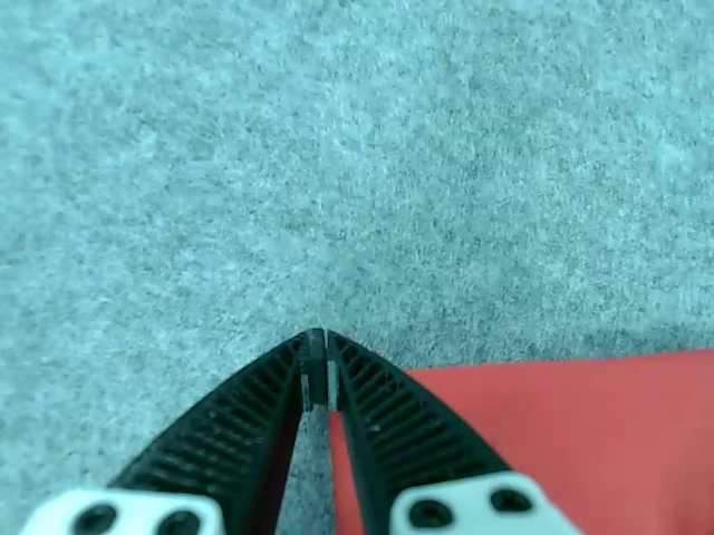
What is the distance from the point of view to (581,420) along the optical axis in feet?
0.51

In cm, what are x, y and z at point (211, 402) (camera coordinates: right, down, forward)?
(-2.6, 2.8, 10.0)

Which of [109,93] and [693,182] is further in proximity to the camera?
[693,182]

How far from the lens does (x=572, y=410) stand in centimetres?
15.6

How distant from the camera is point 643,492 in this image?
6.19 inches

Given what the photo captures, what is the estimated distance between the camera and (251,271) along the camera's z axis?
0.494ft

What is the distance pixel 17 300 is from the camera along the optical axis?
0.14 metres

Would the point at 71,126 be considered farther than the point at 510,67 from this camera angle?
No

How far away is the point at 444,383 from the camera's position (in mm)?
150

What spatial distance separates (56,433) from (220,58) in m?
0.12

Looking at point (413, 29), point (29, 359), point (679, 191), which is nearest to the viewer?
point (29, 359)

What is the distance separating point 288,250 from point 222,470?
8.0 cm

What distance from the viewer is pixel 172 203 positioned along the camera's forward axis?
0.479ft

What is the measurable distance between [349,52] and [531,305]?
10.6 cm

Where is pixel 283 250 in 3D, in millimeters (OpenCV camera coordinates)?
(-18, -3, 154)

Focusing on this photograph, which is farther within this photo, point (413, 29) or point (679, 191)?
point (679, 191)

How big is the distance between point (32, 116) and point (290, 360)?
0.317 ft

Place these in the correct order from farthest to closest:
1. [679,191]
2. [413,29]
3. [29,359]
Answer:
1. [679,191]
2. [413,29]
3. [29,359]

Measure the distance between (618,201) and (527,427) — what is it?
0.315ft

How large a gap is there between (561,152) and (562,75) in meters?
0.03

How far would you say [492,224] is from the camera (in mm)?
176

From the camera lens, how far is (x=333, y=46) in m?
0.16

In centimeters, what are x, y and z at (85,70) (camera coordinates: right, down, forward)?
(-7.2, -5.3, 14.2)
